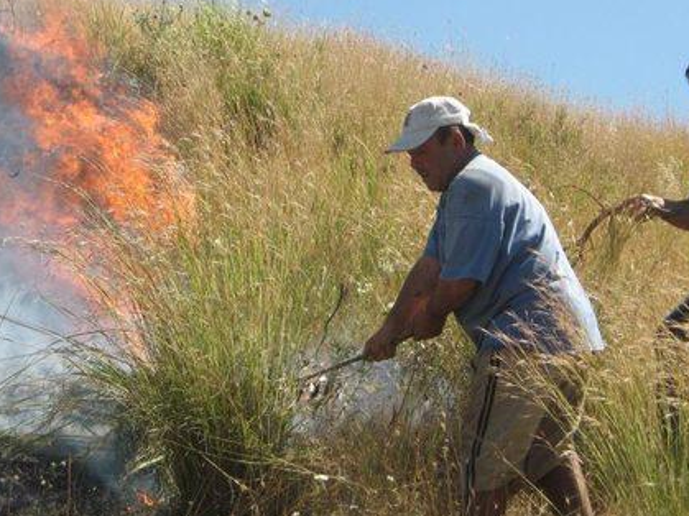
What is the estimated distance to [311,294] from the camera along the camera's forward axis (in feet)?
17.0

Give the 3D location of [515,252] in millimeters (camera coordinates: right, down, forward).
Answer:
(597, -20, 4228)

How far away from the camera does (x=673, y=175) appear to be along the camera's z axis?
33.8ft

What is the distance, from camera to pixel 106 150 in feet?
23.2

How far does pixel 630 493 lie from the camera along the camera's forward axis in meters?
4.26

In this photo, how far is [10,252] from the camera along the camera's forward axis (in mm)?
5838

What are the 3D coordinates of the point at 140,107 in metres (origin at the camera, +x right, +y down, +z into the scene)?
(-1.40, -1.03, 8.42)

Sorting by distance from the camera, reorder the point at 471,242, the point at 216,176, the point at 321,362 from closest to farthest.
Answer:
the point at 471,242 → the point at 321,362 → the point at 216,176

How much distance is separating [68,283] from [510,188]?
2.49 metres

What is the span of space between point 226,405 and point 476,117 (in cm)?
666

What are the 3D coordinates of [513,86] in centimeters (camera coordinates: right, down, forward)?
(178, -180, 1271)

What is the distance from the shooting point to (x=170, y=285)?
4.83 meters

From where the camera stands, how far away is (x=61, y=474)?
491 cm

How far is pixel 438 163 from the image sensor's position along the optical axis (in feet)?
14.3

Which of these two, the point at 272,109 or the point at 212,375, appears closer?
the point at 212,375

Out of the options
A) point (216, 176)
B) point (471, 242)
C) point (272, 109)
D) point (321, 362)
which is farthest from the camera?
point (272, 109)

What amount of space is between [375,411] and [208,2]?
20.5 ft

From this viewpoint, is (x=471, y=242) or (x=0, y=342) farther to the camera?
(x=0, y=342)

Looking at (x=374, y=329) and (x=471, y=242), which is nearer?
(x=471, y=242)

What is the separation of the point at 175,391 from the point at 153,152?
3.29 meters

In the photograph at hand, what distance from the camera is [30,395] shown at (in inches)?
185

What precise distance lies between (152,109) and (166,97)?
9.4 inches

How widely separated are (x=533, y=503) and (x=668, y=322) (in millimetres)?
940
